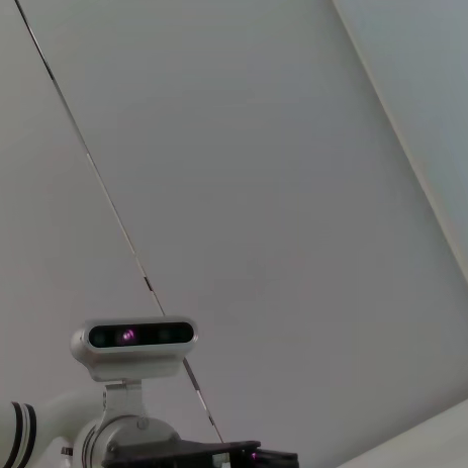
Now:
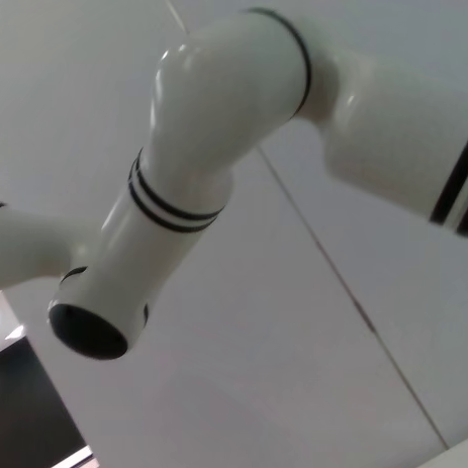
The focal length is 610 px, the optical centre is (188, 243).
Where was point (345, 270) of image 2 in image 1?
hidden
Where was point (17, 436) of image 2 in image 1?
out of view
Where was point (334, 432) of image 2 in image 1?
out of view
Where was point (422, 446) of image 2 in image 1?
out of view
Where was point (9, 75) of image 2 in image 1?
out of view
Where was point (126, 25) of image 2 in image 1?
out of view
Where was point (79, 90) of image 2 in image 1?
out of view
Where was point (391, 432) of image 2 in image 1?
out of view
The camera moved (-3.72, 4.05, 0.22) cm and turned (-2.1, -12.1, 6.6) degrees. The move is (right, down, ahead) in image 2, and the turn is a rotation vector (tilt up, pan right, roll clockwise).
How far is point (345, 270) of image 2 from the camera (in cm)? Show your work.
Match in image 1: hidden, so can't triangulate
Depth ~ 75.8 cm
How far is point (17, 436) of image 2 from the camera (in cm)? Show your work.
Match in image 1: out of view, so can't triangulate
Depth ~ 335.5 cm
